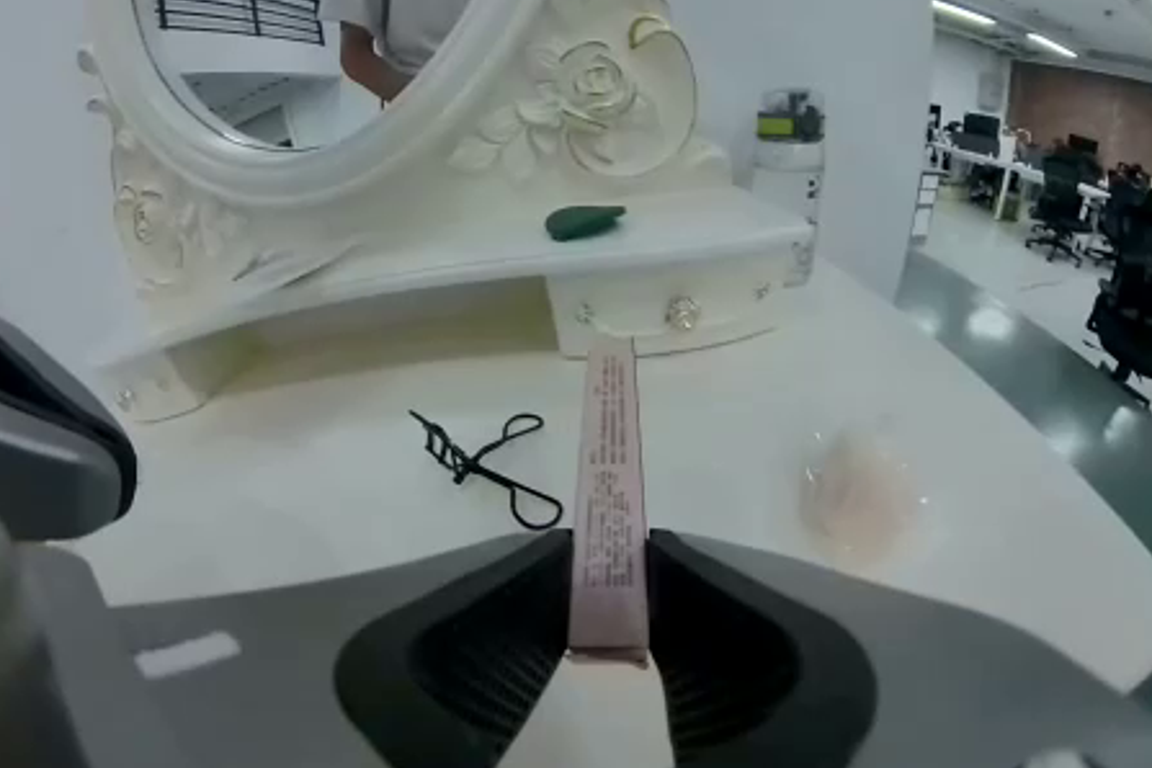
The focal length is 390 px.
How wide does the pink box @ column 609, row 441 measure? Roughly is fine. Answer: The pink box @ column 609, row 441: about 21 millimeters.
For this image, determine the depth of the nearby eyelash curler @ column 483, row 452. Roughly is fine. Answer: Close to 213 millimeters.
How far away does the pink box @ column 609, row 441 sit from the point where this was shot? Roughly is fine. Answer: I'd estimate 128 millimeters.
